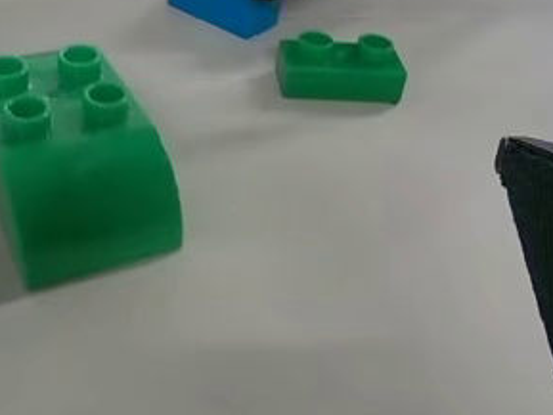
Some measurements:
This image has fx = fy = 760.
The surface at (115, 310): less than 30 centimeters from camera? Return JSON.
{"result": true}

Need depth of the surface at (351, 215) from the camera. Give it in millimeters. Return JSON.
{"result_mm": 168}

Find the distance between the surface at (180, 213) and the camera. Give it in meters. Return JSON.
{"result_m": 0.147}

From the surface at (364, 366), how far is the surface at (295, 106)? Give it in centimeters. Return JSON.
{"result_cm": 8.3}

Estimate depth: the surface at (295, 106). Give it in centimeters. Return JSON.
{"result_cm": 19.8}

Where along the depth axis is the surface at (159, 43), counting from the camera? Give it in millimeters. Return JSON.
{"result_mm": 213}

